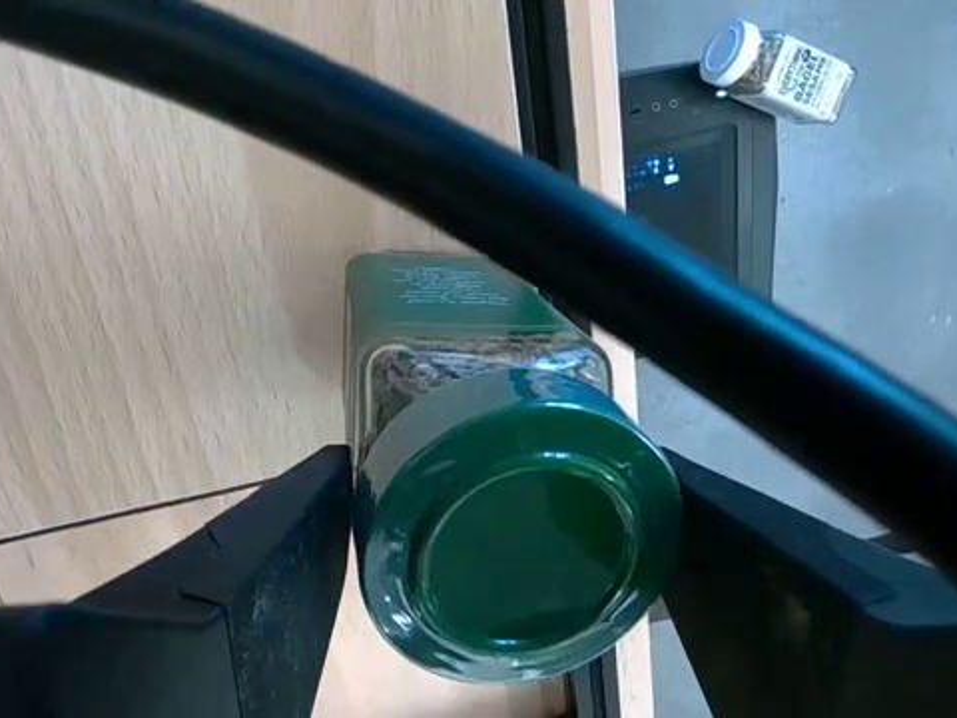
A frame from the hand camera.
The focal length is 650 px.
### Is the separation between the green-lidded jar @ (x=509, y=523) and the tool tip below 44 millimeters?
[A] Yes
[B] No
A

